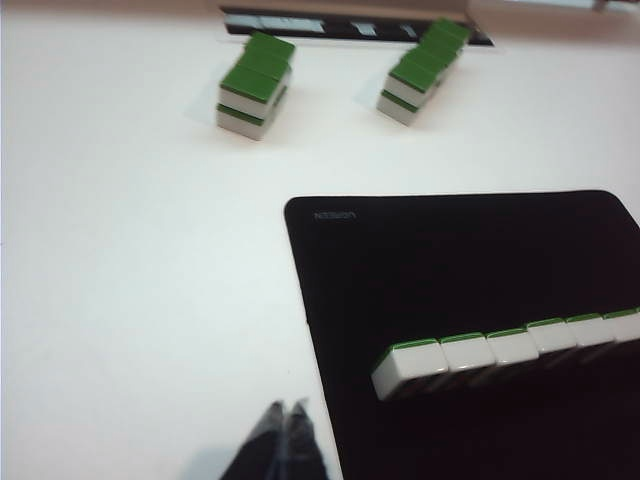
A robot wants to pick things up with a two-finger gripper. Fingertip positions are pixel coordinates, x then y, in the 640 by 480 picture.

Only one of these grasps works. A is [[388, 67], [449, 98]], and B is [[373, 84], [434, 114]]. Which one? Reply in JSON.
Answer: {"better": "A", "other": "off_balance"}

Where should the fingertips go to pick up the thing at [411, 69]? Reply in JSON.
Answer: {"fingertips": [[393, 59], [464, 87]]}

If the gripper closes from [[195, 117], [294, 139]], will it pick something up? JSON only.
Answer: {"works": false, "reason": "off_balance"}

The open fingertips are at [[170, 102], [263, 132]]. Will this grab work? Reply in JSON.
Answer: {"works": false, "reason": "off_balance"}

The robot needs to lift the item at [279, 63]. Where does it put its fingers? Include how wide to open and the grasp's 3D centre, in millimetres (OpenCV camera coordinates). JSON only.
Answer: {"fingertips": [[214, 79], [304, 103]], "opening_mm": 88, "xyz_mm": [-67, -144, 439]}

